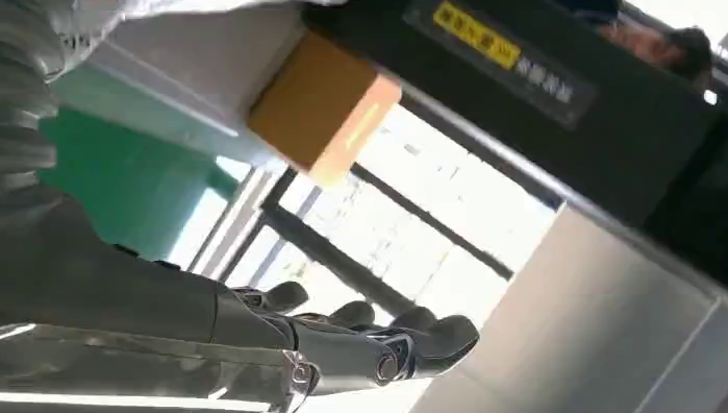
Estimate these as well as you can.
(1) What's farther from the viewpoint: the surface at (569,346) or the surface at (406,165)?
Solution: surface at (406,165)
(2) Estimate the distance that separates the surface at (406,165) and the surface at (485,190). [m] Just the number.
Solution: 0.42
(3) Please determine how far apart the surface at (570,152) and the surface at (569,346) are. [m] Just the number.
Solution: 1.82
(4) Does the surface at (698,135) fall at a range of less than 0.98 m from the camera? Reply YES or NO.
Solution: YES.
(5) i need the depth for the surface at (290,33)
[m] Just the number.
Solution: 0.47
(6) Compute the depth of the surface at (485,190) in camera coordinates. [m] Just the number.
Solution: 2.27
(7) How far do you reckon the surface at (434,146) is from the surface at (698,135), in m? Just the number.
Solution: 1.91
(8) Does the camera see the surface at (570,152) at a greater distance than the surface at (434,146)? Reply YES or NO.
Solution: NO.
